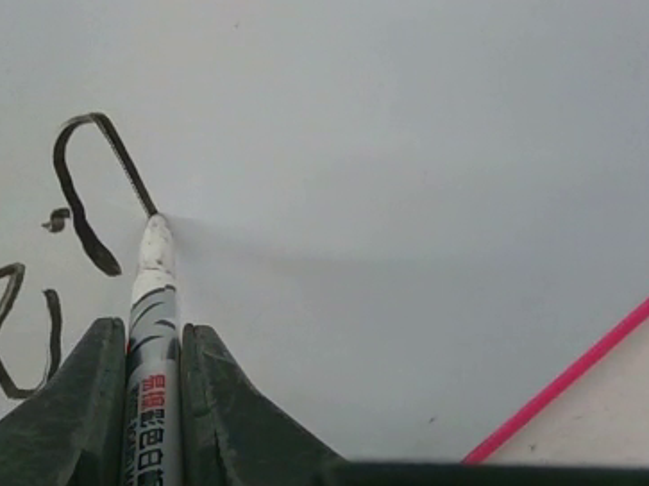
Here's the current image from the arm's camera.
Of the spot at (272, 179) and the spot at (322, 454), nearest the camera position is the spot at (322, 454).
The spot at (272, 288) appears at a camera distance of 8.1 inches.
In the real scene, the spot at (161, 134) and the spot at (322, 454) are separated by 4.3 inches, point to point.
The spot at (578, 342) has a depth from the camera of 10.2 inches.
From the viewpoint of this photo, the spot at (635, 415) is 11.0 inches away.
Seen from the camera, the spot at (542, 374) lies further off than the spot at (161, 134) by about 3.1 inches.
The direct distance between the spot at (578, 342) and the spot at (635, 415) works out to 1.6 inches.
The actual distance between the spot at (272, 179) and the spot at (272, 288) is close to 1.2 inches.
